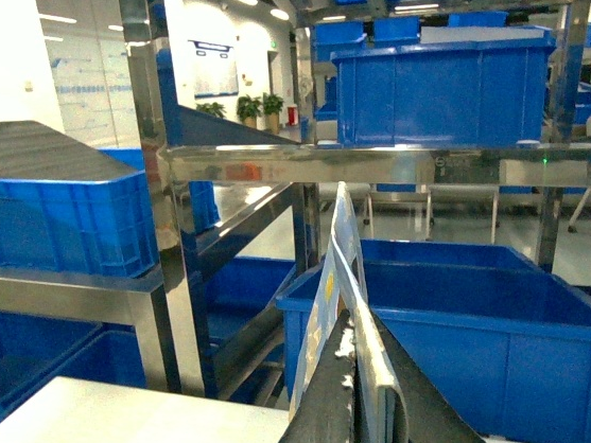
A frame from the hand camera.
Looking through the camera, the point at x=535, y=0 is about 985 millimeters away.
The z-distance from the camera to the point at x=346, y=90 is 760 millimeters.
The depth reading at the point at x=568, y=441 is 546 millimeters.
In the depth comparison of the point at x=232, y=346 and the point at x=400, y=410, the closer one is the point at x=400, y=410.
